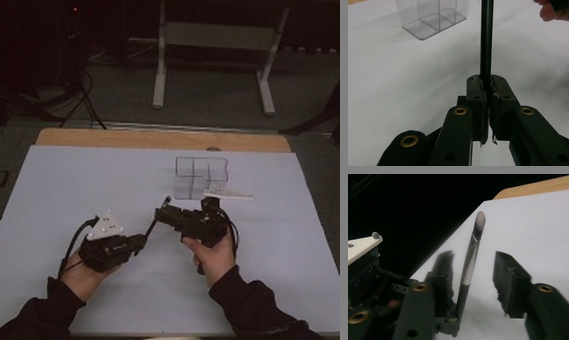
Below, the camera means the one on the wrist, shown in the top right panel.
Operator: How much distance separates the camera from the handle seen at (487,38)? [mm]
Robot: ~81 millimeters.
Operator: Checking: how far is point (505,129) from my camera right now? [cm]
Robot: ~7.4 centimeters.
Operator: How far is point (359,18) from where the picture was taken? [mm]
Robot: ~297 millimeters.
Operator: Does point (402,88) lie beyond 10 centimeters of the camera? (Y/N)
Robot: Y.
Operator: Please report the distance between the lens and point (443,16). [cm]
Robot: ~27.3 centimeters.
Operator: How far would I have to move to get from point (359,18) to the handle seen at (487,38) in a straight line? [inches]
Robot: ~12.2 inches.
